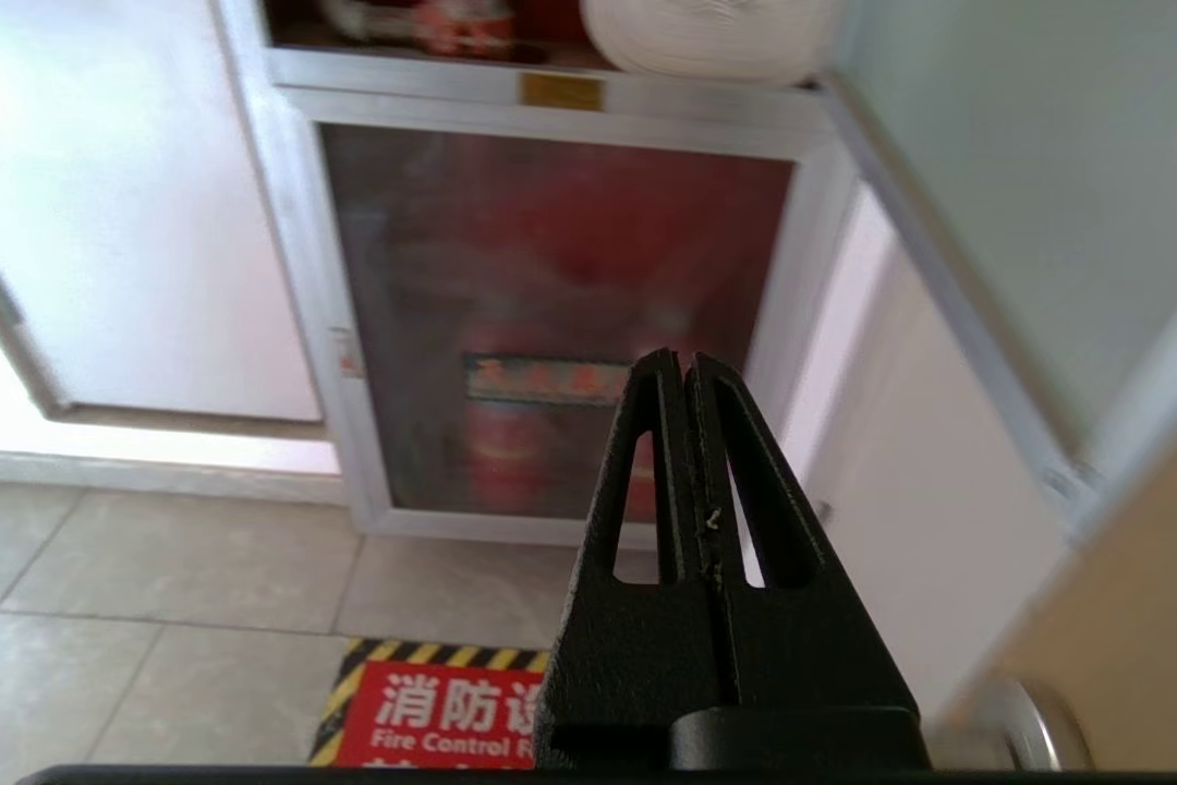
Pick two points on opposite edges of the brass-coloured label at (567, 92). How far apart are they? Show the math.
Actual span ~ 9.0 cm
Endpoints: (520, 88), (602, 95)
Apparent span = sqrt((602 - 520)**2 + (95 - 88)**2) = 82 px
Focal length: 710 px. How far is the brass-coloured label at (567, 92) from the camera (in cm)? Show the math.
Distance from the camera = focal length * actual span / apparent span = 710 * 9.0 / 82 = 77.9 cm
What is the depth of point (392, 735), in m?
1.164
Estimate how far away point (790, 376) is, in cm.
101.5
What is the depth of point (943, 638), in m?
0.618
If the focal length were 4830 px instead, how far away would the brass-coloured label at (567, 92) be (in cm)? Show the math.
Distance from the camera = focal length * actual span / apparent span = 4830 * 9.0 / 82 = 530.1 cm
